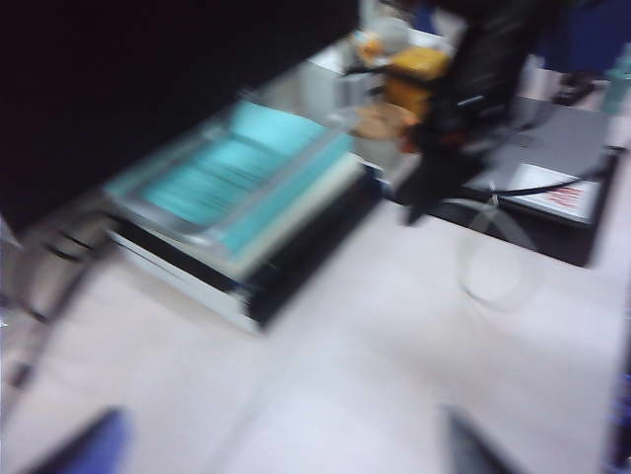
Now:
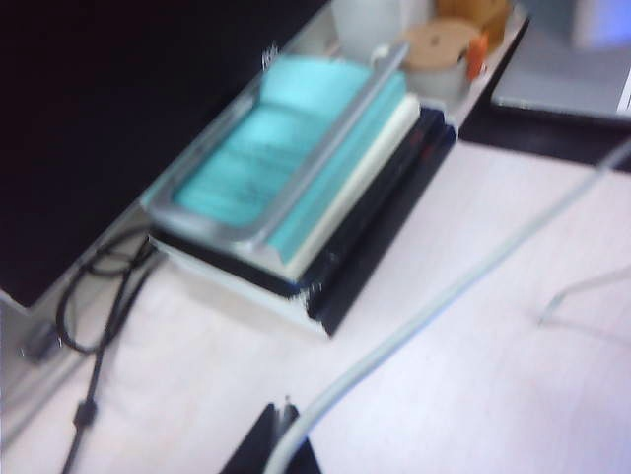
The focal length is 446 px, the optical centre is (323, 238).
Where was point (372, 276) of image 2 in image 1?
[301, 290]
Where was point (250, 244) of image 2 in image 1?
[204, 239]
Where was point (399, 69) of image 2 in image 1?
[347, 133]
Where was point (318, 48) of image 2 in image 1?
[285, 107]
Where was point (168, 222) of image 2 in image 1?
[130, 212]
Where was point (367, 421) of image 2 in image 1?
[279, 401]
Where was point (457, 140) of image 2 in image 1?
[384, 196]
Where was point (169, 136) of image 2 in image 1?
[158, 135]
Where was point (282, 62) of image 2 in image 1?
[253, 109]
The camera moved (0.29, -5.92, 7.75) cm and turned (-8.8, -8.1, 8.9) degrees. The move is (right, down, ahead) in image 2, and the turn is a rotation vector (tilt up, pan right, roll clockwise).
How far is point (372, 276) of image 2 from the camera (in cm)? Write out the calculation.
Match in image 1: (301, 290)
Lens distortion: small
Without the rotation = (301, 290) rotated by (8.8, 8.1, -8.9) degrees = (367, 219)
Disparity in y = 219 − 276 = -57 px
Pixels from centre = 219 − 238 = -19 px
Depth = (focal length × move down − pixels from centre × move ahead) ÷ disparity = (446 × (-5.92) − (-19) × 7.75) ÷ (-57) = (-2640.32 − (-147.25)) ÷ (-57) = -2493.07 ÷ (-57) = 43.7 cm
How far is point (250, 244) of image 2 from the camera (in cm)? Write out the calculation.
Match in image 1: (204, 239)
Lens distortion: small
Without the rotation = (204, 239) rotated by (8.8, 8.1, -8.9) degrees = (265, 184)
Disparity in y = 184 − 244 = -60 px
Pixels from centre = 184 − 238 = -54 px
Depth = (focal length × move down − pixels from centre × move ahead) ÷ disparity = (446 × (-5.92) − (-54) × 7.75) ÷ (-60) = (-2640.32 − (-418.5)) ÷ (-60) = -2221.82 ÷ (-60) = 37.0 cm
